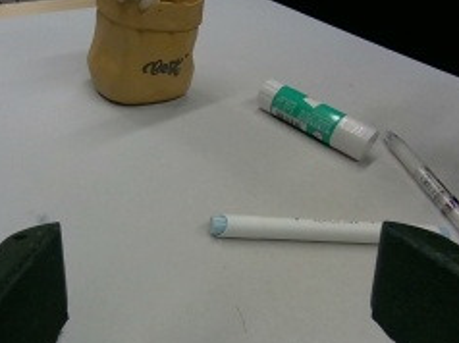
Question: Which side, right or left, should the arm veer to avoid clipping the tan cup?
Answer: right

Question: Which border of the frame, left or right, lies furthest from the tan cup?
Answer: right

